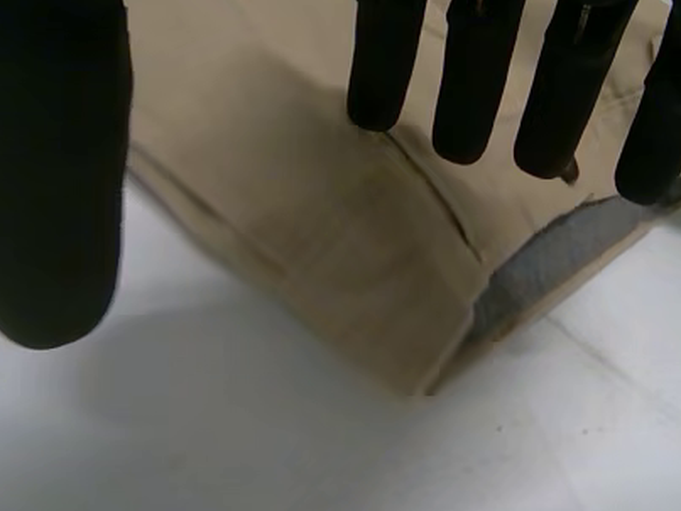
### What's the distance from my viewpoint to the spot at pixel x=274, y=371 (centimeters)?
Approx. 15.2 cm

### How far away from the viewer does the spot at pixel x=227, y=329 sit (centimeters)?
Approx. 15.3 cm

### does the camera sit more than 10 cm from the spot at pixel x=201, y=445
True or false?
True

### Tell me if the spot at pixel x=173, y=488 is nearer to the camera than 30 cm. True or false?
True

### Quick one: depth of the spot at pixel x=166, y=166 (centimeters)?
Approx. 17.4 cm

